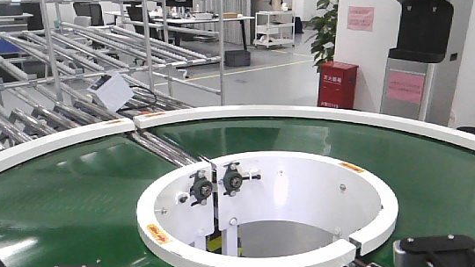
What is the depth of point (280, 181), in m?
1.360
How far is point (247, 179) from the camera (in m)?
1.333
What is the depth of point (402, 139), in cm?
163.6
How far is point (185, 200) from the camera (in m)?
1.209
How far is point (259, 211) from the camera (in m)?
1.401
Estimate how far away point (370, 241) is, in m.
0.897
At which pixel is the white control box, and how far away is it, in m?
(112, 92), 2.023 m
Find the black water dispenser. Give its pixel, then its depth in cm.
(416, 83), 332.0 cm
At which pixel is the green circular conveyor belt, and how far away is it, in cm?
(442, 186), 123.8 cm
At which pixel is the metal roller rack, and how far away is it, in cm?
(53, 62), 226.3 cm
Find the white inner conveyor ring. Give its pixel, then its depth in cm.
(253, 217), 140.2 cm
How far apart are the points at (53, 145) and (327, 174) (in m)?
0.915
